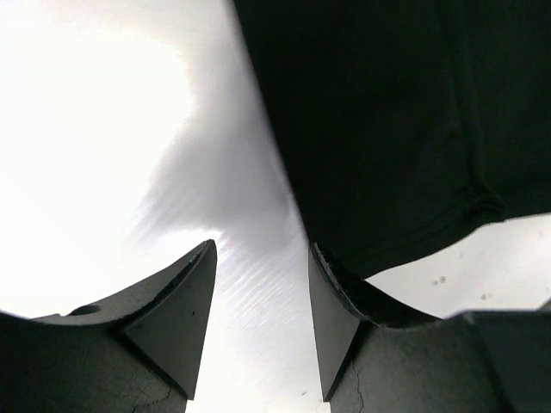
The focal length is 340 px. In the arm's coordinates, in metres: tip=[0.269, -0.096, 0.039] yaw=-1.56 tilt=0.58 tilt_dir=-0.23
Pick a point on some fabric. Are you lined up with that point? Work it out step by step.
Fabric: pixel (408, 107)
Where the gripper would land: (254, 221)
Gap right in the picture ≈ 0.079 m
Gap up in the picture ≈ 0.060 m
Picture right, in the arm's axes = (cos(yaw), sin(yaw)) = (cos(-1.56), sin(-1.56)) = (0.011, -1.000)
Picture up, in the arm's axes = (-sin(yaw), cos(yaw)) = (1.000, 0.011)
Move = gap right × picture right + gap up × picture up = 0.079 × (0.011, -1.000) + 0.060 × (1.000, 0.011) = (0.061, -0.078) m
Target = tip + move = (0.269, -0.096) + (0.061, -0.078) = (0.330, -0.174) m
Length of the move = √(0.061² + (-0.078)²) = 0.099 m
Lined up (within 0.02 m)? 0.099 ≥ 0.02, so no
